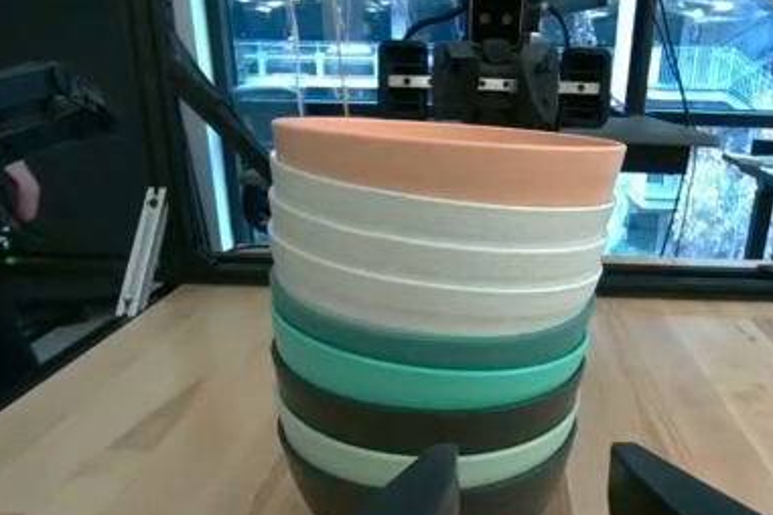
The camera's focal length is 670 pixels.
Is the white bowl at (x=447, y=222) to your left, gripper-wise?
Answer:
Yes
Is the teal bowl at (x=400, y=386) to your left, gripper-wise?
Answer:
Yes
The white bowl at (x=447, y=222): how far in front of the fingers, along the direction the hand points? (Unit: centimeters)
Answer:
13.3
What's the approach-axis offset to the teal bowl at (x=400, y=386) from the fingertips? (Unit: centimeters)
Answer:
13.9
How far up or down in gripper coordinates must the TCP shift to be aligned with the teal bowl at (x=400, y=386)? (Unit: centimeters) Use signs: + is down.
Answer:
4.3
